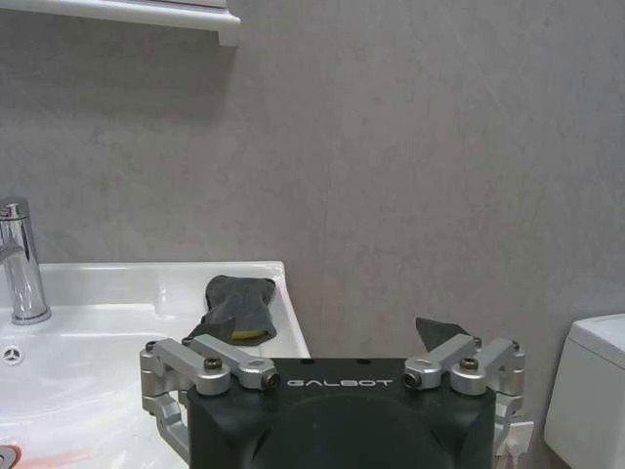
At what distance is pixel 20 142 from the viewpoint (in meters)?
0.569

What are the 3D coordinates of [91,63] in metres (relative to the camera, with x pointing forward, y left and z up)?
(0.560, 0.319, 0.257)

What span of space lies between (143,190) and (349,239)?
368 millimetres

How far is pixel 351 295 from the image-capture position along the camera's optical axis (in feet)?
2.454

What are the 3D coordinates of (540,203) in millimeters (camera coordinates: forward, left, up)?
(749, -464, 66)

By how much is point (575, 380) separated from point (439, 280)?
0.393 metres

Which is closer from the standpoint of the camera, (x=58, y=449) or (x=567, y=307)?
(x=58, y=449)

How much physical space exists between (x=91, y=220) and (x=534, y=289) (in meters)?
0.868

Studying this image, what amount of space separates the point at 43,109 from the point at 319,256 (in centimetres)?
49.7

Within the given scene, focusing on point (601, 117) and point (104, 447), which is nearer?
point (104, 447)

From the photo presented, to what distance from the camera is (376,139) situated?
2.182 feet

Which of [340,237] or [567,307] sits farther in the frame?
[567,307]

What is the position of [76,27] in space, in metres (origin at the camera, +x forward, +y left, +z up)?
(0.544, 0.331, 0.302)

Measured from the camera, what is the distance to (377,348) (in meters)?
0.793

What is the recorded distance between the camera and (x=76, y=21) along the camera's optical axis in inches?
21.39

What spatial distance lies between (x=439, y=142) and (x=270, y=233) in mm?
347

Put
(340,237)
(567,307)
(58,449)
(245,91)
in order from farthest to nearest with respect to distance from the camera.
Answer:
(567,307) > (340,237) > (245,91) > (58,449)

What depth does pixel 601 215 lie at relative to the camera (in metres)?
0.777

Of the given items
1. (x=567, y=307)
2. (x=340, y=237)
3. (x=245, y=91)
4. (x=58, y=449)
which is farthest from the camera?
(x=567, y=307)

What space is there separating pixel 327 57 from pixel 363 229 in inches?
11.88

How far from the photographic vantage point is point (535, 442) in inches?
36.52

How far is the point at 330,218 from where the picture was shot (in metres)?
0.695

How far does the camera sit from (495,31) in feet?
2.111
